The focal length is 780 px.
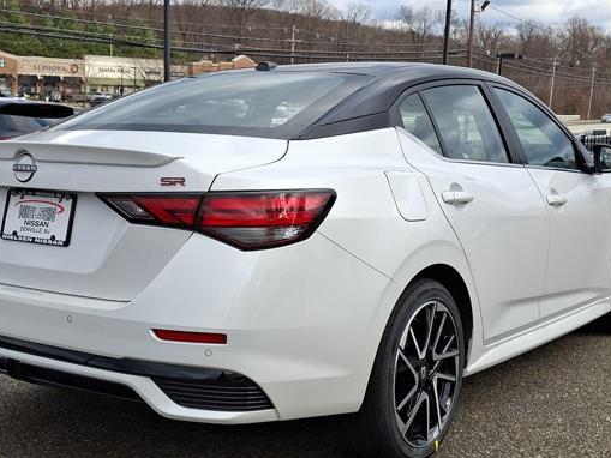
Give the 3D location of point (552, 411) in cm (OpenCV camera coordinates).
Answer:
(117, 87, 373)

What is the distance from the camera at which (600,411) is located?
3.75m

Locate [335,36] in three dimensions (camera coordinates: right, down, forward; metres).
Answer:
(2.96, -19.12, 78.60)

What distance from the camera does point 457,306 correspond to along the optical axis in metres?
3.34

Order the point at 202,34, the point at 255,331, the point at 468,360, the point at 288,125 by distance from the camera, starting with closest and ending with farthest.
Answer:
the point at 255,331, the point at 288,125, the point at 468,360, the point at 202,34

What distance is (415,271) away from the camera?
2.91m

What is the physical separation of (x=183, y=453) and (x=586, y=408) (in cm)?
196

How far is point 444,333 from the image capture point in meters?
3.23

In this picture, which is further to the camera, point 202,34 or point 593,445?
point 202,34

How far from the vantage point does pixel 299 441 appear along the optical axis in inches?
129

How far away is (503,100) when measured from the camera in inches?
162

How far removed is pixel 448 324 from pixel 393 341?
47 cm

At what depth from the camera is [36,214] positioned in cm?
271

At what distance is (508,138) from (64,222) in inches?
90.7

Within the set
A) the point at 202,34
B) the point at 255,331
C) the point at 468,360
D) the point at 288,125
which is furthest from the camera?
the point at 202,34

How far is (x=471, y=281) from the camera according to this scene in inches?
130

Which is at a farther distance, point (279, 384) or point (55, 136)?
point (55, 136)

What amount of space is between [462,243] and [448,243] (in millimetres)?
131

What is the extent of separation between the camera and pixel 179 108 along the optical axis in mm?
3344

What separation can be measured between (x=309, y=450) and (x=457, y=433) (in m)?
0.70

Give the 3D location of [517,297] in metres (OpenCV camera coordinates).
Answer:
(0.99, 0.32, 3.70)

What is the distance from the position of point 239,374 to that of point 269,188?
1.94 ft

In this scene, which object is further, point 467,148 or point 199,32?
point 199,32
